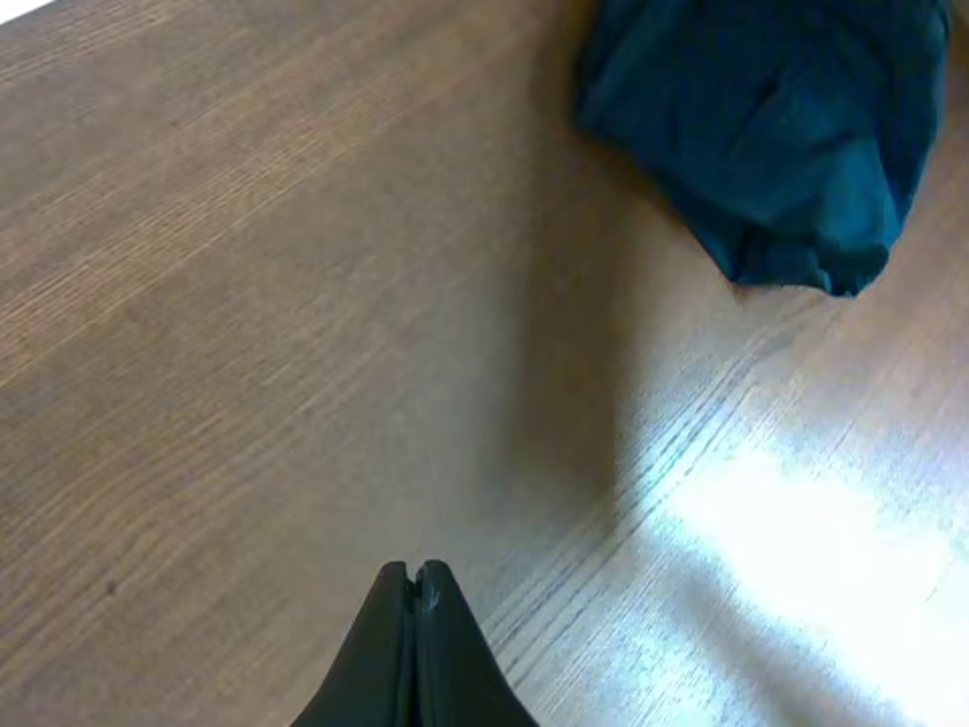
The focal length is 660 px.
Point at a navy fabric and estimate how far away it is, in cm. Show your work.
Pixel: (764, 97)
Opposite edges: (622, 147), (931, 147)
Size in pixels = 931 - 622 = 309 px
True size: about 20.7 cm
Distance from the camera = focal length * true size / size in pixels = 660 * 20.7 / 309 = 44.2 cm
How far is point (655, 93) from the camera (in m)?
0.412
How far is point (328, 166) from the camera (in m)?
0.361
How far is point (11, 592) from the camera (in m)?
0.272
